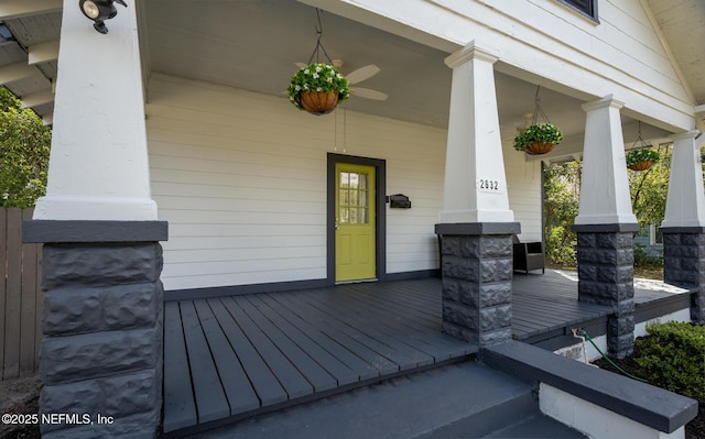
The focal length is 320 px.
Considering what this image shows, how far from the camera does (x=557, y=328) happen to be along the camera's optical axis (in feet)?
9.51

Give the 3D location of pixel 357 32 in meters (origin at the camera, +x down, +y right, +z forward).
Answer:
(-1.66, 0.04, 2.85)

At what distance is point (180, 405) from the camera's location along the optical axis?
5.21 feet

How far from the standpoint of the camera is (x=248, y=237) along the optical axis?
13.4 feet

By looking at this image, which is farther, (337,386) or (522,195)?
(522,195)

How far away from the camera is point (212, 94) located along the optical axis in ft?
12.7

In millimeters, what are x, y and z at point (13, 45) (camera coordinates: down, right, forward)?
(-1386, -2698, 2557)

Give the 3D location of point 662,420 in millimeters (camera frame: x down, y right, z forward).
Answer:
(985, 1515, 1568)

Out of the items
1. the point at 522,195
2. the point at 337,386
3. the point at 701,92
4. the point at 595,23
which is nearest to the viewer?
the point at 337,386

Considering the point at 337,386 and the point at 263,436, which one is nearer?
the point at 263,436

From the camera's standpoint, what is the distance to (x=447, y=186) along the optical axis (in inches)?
105

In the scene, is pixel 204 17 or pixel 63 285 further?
pixel 204 17

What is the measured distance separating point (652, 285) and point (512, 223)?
408 centimetres

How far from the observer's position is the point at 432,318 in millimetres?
3086

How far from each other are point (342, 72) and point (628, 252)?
12.3ft

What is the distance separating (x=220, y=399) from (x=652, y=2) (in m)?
6.17

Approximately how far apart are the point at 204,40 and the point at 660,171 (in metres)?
11.4

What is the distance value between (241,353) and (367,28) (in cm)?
280

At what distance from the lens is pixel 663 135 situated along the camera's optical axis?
530 cm

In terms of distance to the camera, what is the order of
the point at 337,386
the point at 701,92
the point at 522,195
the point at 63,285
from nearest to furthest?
the point at 63,285
the point at 337,386
the point at 701,92
the point at 522,195

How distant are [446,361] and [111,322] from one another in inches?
77.8

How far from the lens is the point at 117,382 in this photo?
53.0 inches

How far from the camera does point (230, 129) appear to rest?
3.98m
